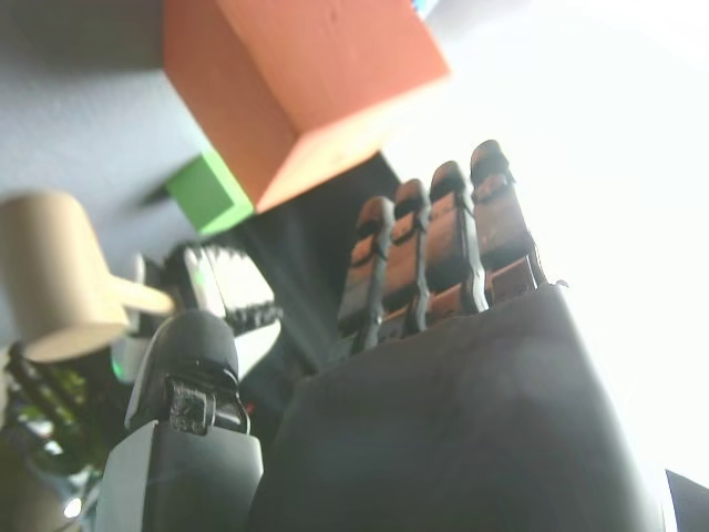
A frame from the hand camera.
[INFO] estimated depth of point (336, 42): 17.0 centimetres
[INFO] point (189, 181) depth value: 38.5 centimetres
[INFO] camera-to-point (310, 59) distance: 16.3 centimetres
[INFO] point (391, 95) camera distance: 17.9 centimetres
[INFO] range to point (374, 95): 17.4 centimetres
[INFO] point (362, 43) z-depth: 17.7 centimetres
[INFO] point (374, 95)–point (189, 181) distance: 29.0 centimetres
